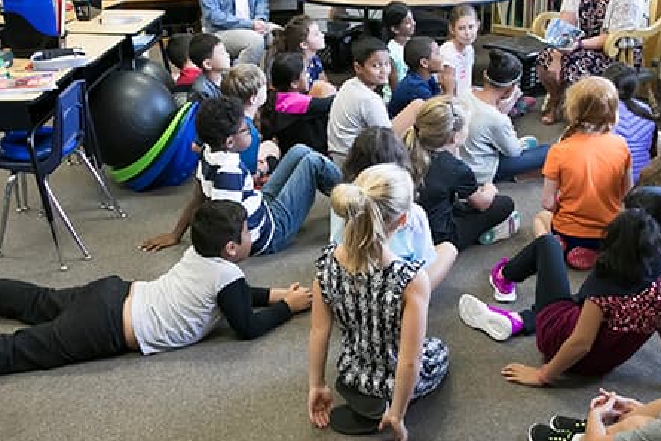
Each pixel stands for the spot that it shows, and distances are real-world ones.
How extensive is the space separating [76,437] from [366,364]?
0.91m

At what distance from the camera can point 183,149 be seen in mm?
4157

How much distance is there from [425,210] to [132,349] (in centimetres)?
122

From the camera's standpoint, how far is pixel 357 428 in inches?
92.7

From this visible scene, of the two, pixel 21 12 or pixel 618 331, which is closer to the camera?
pixel 618 331

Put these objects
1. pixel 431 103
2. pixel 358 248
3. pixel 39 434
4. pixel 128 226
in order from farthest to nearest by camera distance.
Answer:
pixel 128 226 → pixel 431 103 → pixel 39 434 → pixel 358 248

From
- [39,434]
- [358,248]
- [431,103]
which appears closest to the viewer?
[358,248]

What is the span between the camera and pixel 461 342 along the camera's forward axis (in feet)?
9.18

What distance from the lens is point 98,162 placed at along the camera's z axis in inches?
165

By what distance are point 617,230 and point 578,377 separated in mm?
590

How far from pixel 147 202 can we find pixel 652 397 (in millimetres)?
2593

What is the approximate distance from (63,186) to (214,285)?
2060 mm

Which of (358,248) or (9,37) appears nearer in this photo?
(358,248)

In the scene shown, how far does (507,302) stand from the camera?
9.92 feet

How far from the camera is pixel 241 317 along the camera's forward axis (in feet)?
9.01

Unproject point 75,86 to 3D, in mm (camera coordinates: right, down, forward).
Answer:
(-1098, -575, 3442)

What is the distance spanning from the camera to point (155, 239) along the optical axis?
11.9 feet

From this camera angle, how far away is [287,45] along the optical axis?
4306 mm

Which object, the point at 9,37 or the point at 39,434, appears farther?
the point at 9,37

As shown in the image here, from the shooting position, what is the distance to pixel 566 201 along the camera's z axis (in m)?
3.15

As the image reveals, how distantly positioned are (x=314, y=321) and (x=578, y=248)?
1436 millimetres

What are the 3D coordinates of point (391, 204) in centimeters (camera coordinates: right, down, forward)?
(15, -4, 204)

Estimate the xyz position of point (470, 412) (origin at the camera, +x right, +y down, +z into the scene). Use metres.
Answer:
(0.42, 0.57, 2.44)
